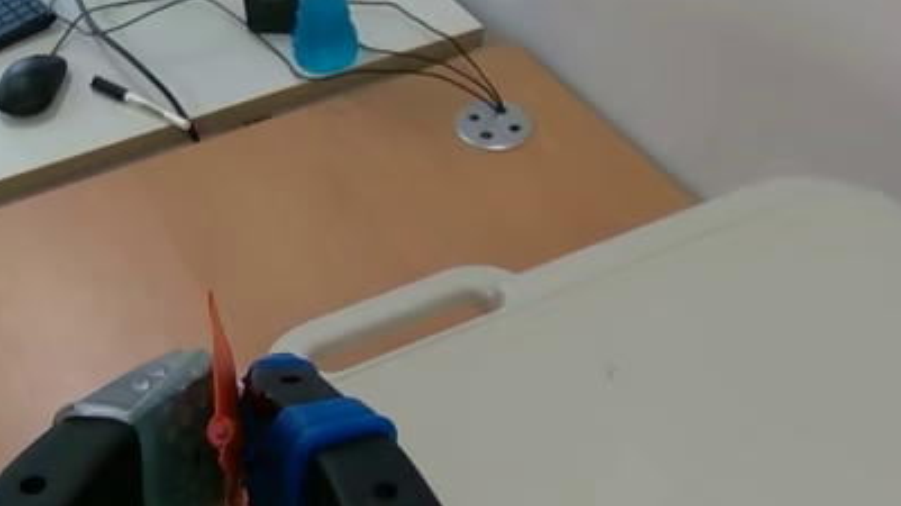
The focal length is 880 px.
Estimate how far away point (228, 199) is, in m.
0.81
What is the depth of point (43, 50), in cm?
96.2
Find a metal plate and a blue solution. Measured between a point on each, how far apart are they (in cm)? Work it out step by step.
Metal plate: pixel (490, 129), depth ≈ 85.2 cm
Blue solution: pixel (324, 34), depth ≈ 89.3 cm
Gap across the image ≈ 19.3 cm
Depth gap = 89.3 − 85.2 = 4.1 cm
Total distance = √(gap across the image² + depth gap²) = √(19.3² + 4.1²) = 19.7 cm
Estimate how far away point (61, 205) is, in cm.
81.9
